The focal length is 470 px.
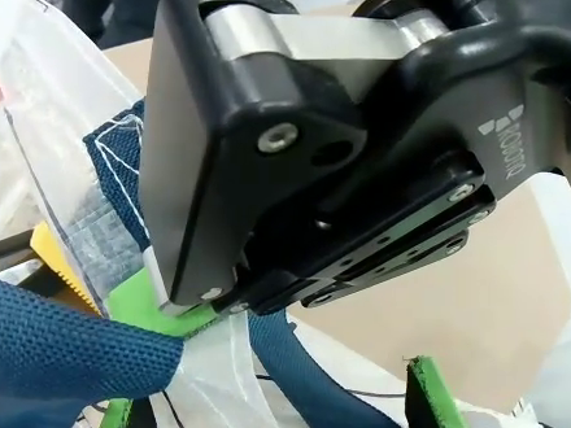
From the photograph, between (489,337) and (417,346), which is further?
(489,337)

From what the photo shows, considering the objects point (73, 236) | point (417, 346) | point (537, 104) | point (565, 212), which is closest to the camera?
point (537, 104)

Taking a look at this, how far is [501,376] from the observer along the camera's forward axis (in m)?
0.559

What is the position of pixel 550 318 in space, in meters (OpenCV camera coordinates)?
(0.427, 0.161, 0.659)

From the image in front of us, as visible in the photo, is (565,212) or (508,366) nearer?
(508,366)

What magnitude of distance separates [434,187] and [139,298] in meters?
0.088

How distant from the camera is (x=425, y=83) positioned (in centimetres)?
7.0

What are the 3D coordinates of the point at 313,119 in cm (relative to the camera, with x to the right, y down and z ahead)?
(0.4, -1.2, 6.0)

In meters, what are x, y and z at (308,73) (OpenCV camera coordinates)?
(0.003, -0.019, 0.062)

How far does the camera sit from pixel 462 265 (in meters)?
0.570

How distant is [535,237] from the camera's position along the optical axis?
689mm

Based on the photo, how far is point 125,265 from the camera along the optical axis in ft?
0.463

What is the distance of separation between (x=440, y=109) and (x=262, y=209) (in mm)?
34

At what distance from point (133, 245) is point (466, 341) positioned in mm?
503

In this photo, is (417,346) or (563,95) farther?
(417,346)

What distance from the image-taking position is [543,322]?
2.113ft

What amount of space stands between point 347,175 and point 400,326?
1.435ft

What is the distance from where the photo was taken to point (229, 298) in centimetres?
11.2

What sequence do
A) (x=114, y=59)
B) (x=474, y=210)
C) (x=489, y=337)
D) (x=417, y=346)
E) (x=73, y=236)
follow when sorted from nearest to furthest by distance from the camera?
1. (x=474, y=210)
2. (x=73, y=236)
3. (x=114, y=59)
4. (x=417, y=346)
5. (x=489, y=337)

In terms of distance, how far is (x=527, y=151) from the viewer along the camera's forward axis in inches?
3.98

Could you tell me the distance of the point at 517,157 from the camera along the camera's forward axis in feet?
0.337

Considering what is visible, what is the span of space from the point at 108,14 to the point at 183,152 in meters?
1.222

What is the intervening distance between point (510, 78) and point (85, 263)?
0.133 meters
